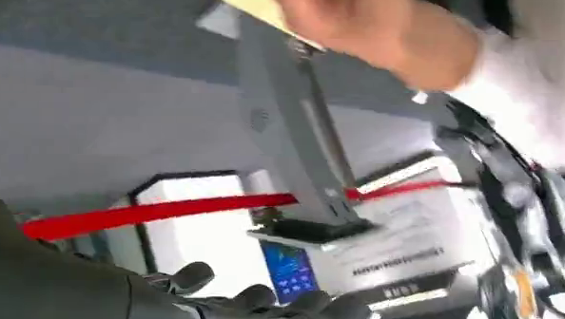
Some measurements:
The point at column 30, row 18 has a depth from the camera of 1.39 m.
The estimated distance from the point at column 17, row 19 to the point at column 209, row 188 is 2.65 m.
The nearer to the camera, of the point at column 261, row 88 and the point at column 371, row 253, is the point at column 261, row 88.
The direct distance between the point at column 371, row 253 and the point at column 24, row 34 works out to 7.60 m.
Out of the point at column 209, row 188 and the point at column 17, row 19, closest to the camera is the point at column 17, row 19.
